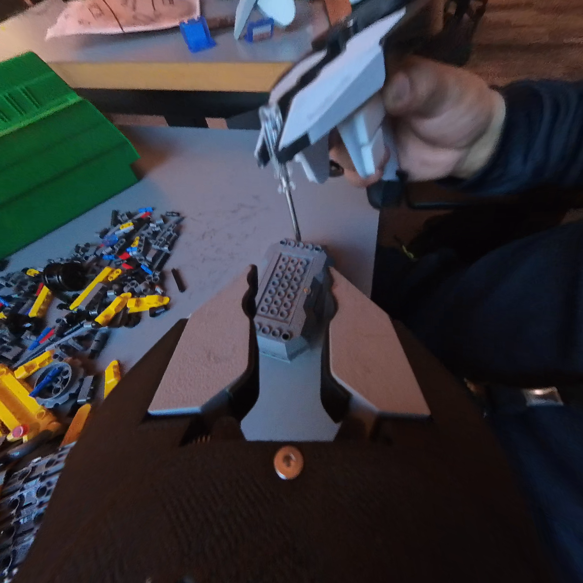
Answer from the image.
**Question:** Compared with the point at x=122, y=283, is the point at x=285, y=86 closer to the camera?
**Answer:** Yes

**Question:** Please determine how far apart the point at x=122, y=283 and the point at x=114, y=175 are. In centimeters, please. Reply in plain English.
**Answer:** Roughly 16.2 cm in a straight line.

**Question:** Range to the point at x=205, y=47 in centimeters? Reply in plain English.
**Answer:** I'd estimate 33.0 cm.

